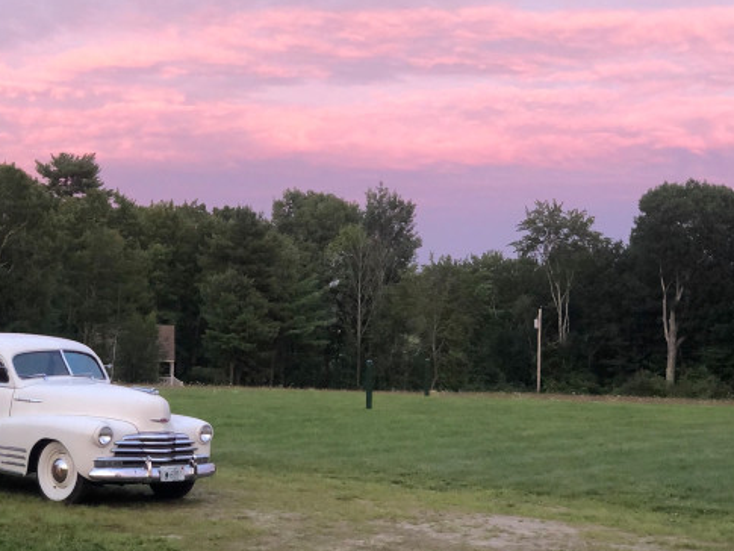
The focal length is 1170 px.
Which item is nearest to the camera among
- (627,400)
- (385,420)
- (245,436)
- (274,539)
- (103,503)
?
(274,539)

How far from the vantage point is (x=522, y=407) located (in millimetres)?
34412

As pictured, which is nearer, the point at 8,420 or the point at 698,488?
the point at 8,420

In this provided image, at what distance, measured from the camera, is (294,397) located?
38.6 meters

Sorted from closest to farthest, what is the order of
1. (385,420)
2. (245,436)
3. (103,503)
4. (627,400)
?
(103,503), (245,436), (385,420), (627,400)

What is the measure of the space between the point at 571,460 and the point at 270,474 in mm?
5602

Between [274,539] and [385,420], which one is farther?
[385,420]

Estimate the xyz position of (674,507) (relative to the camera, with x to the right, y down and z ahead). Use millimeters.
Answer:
(4012, 3034, 15613)

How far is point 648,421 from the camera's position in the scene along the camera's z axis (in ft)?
97.1

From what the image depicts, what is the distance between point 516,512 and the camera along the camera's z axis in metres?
14.5

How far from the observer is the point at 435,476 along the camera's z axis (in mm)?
18312

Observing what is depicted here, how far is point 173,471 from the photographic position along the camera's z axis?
13.9 m

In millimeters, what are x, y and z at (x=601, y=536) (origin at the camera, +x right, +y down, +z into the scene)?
(2500, 2785, 12727)

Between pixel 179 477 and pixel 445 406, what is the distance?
21161mm

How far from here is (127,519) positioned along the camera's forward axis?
41.8ft

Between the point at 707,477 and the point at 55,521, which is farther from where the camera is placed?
the point at 707,477

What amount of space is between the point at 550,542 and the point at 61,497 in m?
5.64

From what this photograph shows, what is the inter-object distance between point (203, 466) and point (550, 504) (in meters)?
4.57

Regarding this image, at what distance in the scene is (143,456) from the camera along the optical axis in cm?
1382

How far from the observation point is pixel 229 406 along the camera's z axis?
32.2 m

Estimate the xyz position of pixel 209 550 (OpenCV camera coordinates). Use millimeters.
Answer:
(-1477, 2570, 10996)

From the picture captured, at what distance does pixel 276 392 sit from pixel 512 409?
10952 mm

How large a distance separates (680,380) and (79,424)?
229ft
